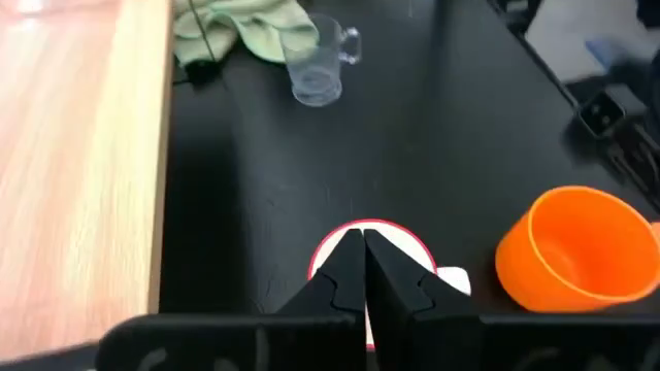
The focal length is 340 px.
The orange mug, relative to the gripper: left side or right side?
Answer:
right
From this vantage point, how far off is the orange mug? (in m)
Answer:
roughly 0.302 m
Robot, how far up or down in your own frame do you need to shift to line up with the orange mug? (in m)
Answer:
down by 0.103 m
